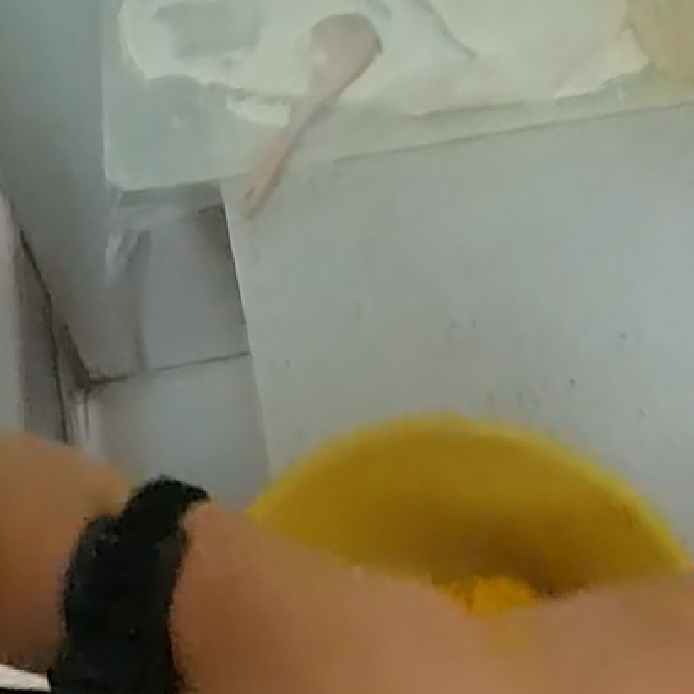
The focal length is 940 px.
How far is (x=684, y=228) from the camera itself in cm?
73.5

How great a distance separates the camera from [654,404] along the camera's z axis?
636 millimetres

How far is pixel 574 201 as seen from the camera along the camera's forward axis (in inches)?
29.12

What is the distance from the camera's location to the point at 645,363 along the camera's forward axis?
0.65 meters

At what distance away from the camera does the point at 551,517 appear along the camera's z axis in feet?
1.58

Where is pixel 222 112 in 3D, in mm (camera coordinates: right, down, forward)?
(-110, -207, 809)

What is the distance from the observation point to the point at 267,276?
27.81 inches

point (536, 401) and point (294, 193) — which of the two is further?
point (294, 193)

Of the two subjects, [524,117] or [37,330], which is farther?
[37,330]

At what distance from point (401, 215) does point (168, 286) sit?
797mm

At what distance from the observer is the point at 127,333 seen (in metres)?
1.50

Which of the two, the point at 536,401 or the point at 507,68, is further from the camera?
the point at 507,68

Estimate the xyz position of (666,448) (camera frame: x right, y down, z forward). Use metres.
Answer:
(0.201, 0.062, 0.616)

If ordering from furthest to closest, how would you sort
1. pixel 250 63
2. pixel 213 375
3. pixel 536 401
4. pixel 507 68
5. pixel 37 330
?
pixel 213 375, pixel 37 330, pixel 250 63, pixel 507 68, pixel 536 401

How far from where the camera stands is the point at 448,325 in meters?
0.68

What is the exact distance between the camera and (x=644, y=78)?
32.92 inches

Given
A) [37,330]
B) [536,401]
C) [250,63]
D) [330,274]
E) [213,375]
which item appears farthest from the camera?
[213,375]

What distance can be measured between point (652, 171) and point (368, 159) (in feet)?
0.76

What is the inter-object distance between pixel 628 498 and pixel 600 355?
20.2 cm

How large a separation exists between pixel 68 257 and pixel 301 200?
0.73m

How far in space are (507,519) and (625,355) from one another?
0.22 m

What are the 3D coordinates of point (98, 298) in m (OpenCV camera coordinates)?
(-0.384, -0.076, 1.443)

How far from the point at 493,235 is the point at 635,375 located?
14.8cm
